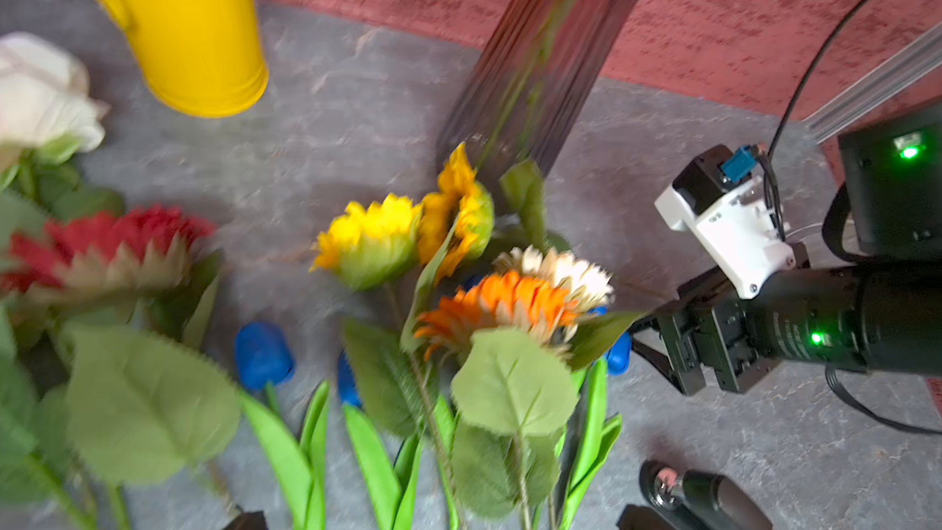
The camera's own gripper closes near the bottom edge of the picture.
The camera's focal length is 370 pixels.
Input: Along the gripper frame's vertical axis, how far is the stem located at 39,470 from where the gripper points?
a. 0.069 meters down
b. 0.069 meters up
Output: a
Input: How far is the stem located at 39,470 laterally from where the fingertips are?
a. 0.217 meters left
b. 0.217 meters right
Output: a
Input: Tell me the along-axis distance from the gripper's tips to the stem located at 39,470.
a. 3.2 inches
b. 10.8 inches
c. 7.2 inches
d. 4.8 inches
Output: a
